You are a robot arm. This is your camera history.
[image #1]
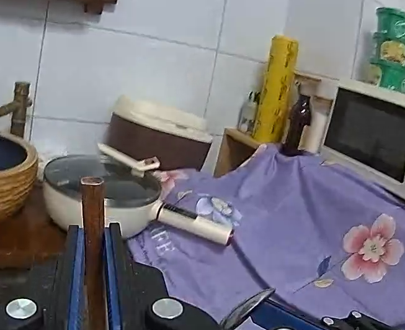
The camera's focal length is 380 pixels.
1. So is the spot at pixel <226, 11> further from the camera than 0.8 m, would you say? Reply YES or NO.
YES
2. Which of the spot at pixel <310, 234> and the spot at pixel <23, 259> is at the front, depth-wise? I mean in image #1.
The spot at pixel <23, 259>, it seems.
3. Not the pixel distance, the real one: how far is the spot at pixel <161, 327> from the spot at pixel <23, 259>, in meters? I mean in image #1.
I get 0.723 m.
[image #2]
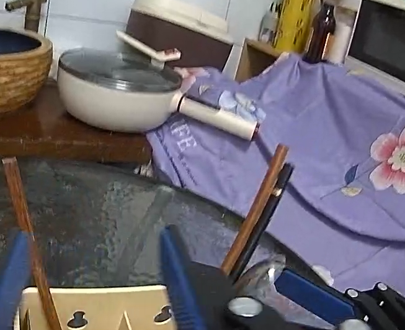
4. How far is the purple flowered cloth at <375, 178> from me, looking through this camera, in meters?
The depth is 0.810 m.
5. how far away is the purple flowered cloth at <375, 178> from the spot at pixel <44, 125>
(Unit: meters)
~0.739 m
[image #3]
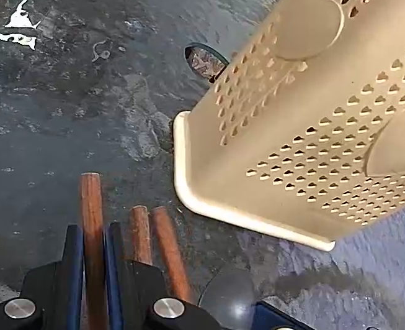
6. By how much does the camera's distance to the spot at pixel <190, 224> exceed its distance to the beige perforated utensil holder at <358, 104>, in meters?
Close to 0.054 m.
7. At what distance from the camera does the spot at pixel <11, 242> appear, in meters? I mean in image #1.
0.716 m.
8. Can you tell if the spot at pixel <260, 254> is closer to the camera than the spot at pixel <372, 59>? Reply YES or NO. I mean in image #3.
NO
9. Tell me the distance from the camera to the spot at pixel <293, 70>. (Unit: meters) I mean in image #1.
The depth is 1.249 m.
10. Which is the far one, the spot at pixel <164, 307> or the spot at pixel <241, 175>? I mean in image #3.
The spot at pixel <241, 175> sits farther back.
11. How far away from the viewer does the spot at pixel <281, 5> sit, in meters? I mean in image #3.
0.158 m from the camera.
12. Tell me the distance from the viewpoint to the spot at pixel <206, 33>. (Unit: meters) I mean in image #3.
The camera is 0.301 m from the spot at pixel <206, 33>.
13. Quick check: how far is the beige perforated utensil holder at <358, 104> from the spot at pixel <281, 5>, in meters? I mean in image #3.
They're about 0.059 m apart.
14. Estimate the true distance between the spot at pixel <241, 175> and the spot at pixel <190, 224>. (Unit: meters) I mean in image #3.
About 0.037 m apart.
